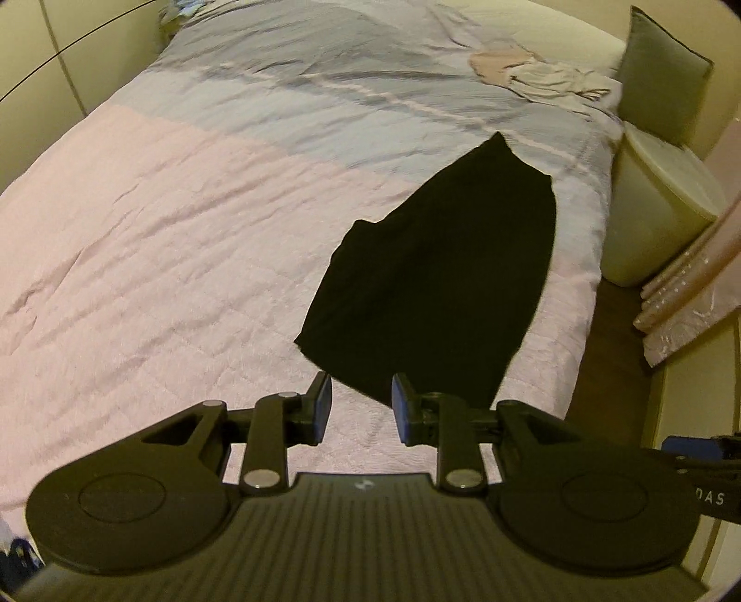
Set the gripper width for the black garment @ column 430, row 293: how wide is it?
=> I'd estimate 25.5 cm.
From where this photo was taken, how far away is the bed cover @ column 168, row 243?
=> Maybe 46.9 cm.
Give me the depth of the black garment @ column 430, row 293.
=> I'd say 40.6 cm.
